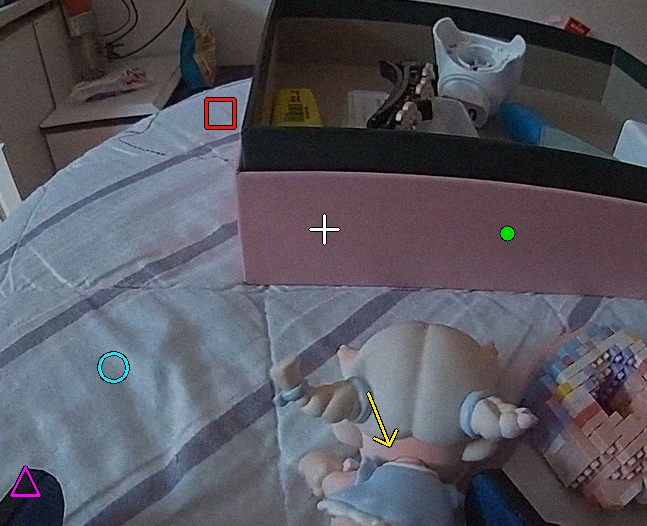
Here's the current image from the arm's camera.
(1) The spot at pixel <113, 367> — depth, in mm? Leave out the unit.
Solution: 133
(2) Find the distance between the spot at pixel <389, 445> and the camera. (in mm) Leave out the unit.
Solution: 100
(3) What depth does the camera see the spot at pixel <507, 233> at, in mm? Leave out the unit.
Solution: 156
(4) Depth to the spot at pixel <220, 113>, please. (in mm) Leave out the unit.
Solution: 271
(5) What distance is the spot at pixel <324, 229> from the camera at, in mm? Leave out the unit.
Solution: 154
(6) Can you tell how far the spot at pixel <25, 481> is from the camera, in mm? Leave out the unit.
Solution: 83
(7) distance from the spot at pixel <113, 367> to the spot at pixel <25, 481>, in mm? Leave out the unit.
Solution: 53
